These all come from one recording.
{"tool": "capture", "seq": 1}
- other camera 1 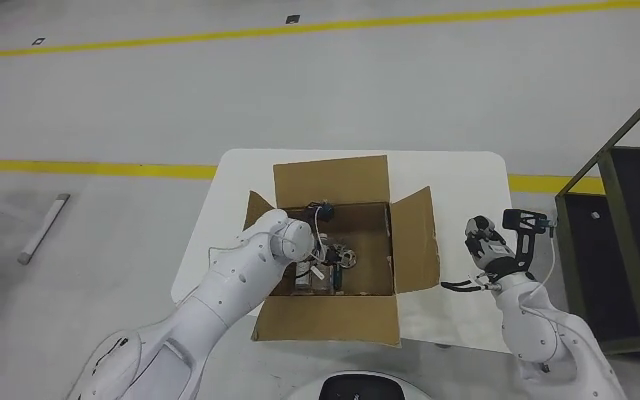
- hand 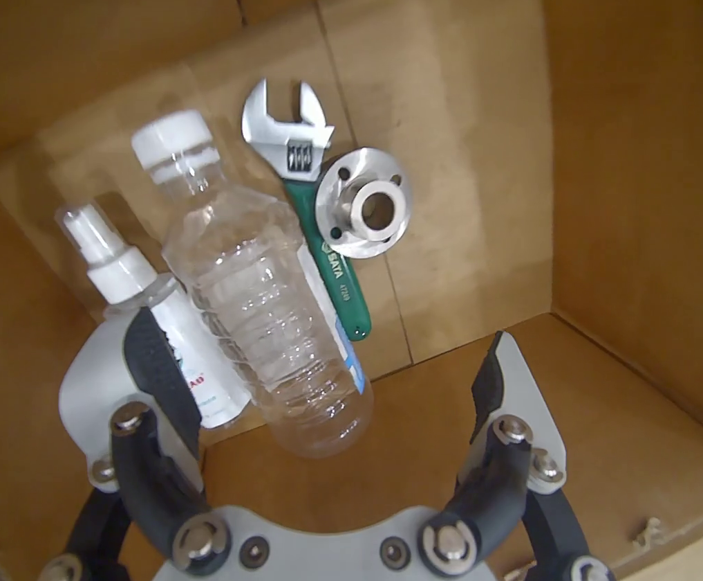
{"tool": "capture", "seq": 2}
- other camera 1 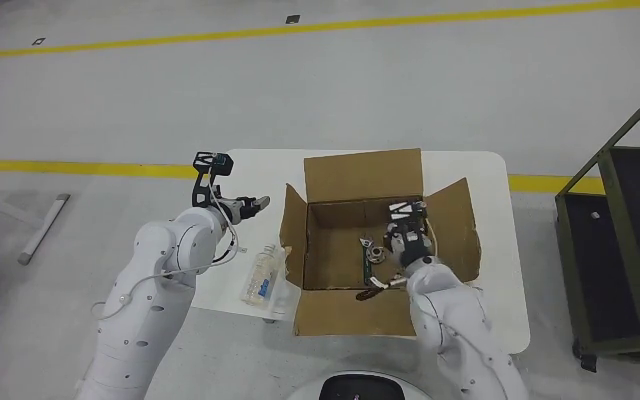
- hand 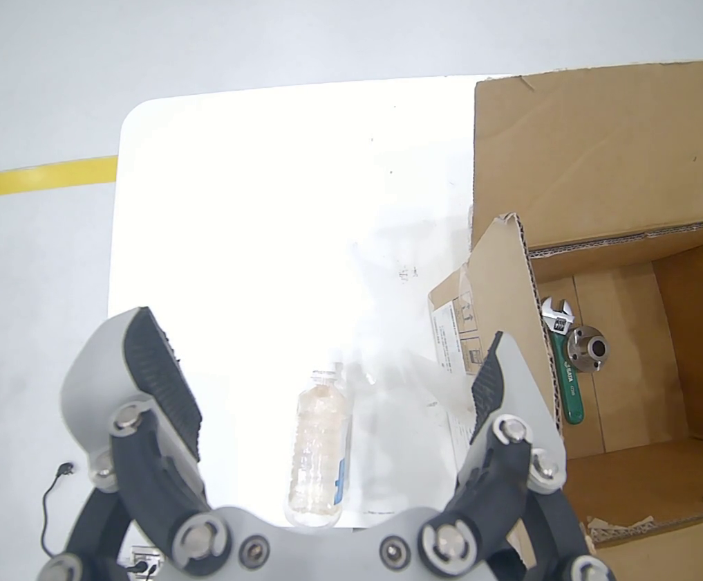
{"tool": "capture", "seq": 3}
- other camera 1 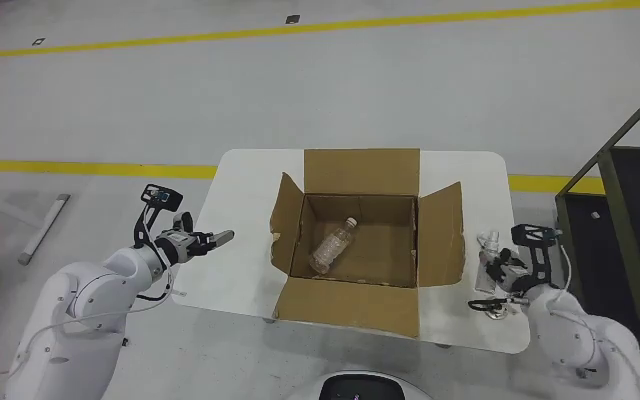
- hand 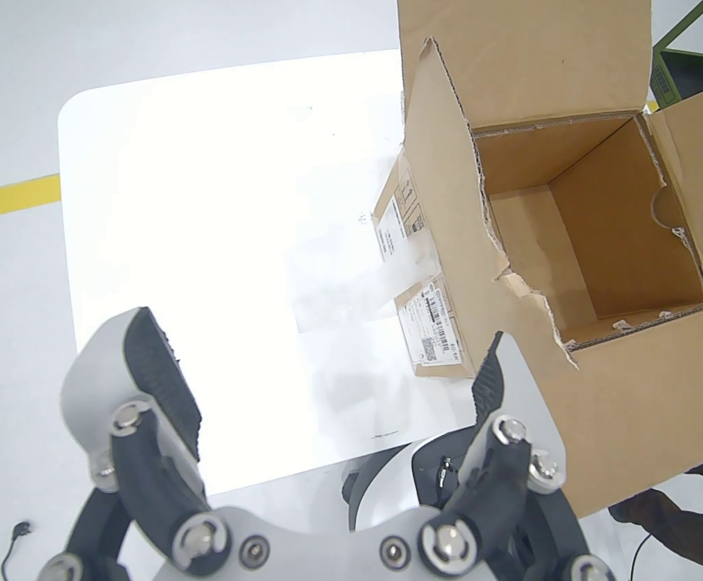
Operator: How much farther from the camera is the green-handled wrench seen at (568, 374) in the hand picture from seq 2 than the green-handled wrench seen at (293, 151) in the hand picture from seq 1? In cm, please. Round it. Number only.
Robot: 24
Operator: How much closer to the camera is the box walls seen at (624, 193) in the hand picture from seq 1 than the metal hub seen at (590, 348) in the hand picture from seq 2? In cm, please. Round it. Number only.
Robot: 22
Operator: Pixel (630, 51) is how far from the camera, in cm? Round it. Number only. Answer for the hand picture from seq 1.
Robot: 15
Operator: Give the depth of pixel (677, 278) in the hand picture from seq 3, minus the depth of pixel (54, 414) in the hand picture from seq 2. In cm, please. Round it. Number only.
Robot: -58
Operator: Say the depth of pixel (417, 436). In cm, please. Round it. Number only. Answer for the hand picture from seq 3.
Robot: 43
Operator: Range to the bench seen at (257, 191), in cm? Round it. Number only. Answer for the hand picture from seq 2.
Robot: 47
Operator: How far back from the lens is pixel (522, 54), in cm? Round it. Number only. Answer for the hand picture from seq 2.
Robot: 127
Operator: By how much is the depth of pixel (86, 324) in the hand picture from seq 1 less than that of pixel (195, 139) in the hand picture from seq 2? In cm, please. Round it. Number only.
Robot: 31
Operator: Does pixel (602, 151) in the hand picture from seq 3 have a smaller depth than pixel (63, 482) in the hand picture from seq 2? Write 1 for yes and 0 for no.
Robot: 1
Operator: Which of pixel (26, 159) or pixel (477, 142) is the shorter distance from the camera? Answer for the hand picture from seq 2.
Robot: pixel (477, 142)
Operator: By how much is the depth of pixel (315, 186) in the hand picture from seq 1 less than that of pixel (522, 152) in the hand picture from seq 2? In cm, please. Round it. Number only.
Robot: 7
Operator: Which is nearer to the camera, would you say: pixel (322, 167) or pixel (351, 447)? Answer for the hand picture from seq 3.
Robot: pixel (351, 447)
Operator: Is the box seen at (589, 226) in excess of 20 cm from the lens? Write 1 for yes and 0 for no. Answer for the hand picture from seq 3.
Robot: 1
